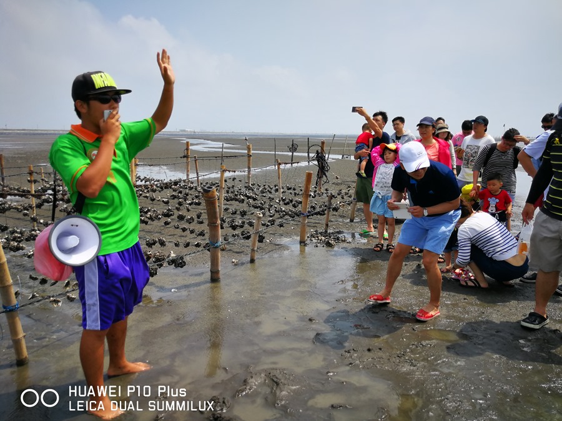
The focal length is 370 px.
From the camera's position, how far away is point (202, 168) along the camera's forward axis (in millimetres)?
22609

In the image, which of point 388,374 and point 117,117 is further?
point 388,374

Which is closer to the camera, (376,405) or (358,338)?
(376,405)

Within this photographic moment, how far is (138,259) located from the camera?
2.71 m

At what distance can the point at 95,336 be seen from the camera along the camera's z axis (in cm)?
251

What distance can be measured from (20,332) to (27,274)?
2.85 meters

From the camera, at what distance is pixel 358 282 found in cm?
547

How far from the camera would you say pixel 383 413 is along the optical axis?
2.73m

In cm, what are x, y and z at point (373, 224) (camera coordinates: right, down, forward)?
(230, 34, 927)

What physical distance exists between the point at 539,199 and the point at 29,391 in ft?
17.4

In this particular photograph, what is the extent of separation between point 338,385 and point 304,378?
0.29m

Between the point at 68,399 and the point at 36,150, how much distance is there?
1352 inches

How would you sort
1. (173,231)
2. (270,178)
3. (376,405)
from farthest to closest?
(270,178) → (173,231) → (376,405)

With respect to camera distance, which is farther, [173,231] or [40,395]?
[173,231]

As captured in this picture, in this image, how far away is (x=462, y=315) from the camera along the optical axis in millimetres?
4391

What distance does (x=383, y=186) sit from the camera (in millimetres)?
6430

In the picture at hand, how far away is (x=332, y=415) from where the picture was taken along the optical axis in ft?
8.90

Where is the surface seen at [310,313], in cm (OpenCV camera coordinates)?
(34, 121, 440)

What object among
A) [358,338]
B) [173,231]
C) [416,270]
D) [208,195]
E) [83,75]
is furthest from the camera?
[173,231]

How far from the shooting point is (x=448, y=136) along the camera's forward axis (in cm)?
805

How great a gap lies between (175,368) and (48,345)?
55.7 inches

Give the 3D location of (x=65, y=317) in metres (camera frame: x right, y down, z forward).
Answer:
(-2.46, 1.22, 4.27)

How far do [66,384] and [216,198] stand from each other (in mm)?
2549
